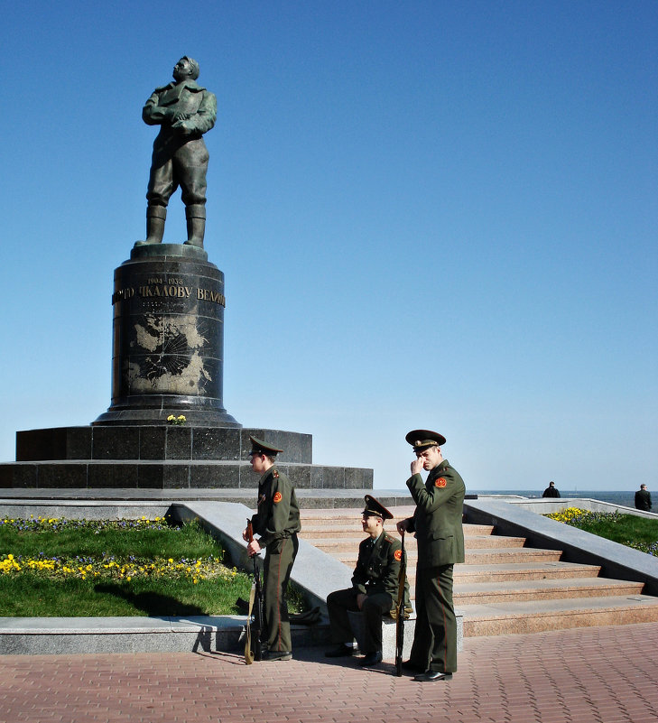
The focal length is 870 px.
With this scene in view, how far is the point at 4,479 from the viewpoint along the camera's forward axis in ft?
47.7

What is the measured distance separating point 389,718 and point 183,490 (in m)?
8.15

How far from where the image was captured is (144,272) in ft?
53.6

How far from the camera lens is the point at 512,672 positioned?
6.66 meters

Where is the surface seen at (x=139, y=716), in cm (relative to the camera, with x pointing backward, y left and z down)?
(-532, 116, 218)

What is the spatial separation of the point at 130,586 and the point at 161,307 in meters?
8.42

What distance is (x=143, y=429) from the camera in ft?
48.1

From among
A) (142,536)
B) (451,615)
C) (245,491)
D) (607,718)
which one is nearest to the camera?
(607,718)

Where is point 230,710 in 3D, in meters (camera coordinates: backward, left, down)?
(-5.47, 0.62, 2.20)

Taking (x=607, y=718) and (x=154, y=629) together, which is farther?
(x=154, y=629)

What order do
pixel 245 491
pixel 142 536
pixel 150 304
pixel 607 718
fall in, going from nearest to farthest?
pixel 607 718 → pixel 142 536 → pixel 245 491 → pixel 150 304

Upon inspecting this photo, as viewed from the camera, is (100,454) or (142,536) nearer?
(142,536)

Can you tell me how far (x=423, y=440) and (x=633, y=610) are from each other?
3.85 meters

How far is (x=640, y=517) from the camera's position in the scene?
1733cm

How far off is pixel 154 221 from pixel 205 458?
17.6ft

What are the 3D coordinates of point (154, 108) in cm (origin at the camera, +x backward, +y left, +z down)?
(-1712, 344, -499)

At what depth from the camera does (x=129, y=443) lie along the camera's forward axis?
14664 mm

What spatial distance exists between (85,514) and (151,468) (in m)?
2.41

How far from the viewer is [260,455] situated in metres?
7.21

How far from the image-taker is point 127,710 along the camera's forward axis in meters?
5.43

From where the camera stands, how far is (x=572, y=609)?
872 centimetres

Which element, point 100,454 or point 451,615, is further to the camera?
point 100,454

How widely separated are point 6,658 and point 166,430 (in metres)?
7.92
